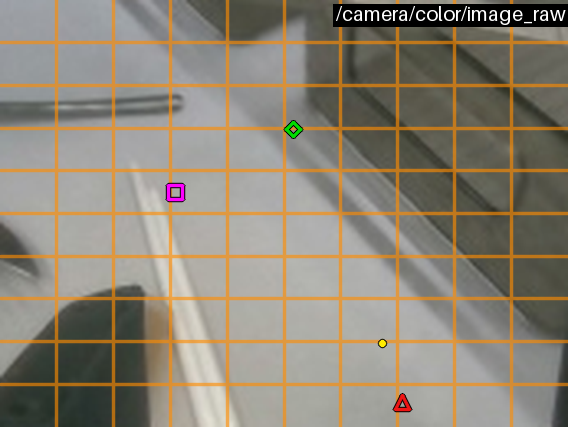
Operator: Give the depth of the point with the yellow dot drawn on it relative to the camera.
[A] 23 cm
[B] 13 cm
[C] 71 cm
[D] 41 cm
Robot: [A] 23 cm
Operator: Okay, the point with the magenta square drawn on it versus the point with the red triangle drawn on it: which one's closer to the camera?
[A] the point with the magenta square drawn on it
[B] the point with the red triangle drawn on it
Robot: [B] the point with the red triangle drawn on it
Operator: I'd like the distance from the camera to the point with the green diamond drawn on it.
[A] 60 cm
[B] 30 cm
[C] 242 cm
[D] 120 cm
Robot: [B] 30 cm
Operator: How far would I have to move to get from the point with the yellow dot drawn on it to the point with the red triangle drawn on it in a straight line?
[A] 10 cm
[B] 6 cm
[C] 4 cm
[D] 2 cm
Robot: [D] 2 cm
